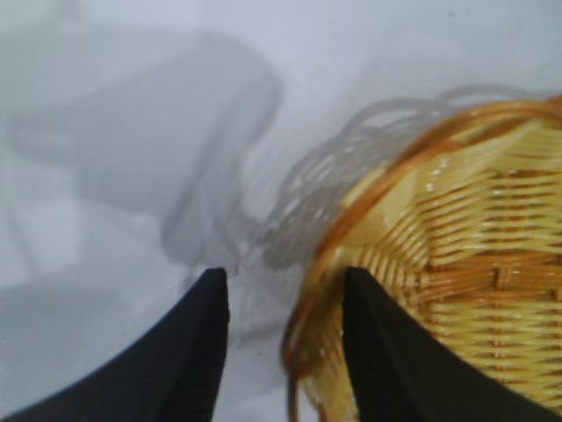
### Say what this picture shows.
It shows a close, slightly blurry view of two dark gripper fingers at the rim of a woven basket on a pale surface.

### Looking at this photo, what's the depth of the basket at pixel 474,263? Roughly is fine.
approx. 146mm

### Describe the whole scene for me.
A yellow-brown woven basket with a curved rim sits at the right on a pale, plain surface. Two dark gripper fingers reach in from the bottom, close to the rim. Soft grey shadows fall across the surface to the left.

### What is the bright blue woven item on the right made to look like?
The woven item on the right is not blue; it is yellow and brown, and looks like a wicker basket.

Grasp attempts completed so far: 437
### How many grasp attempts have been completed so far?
437 grasp attempts

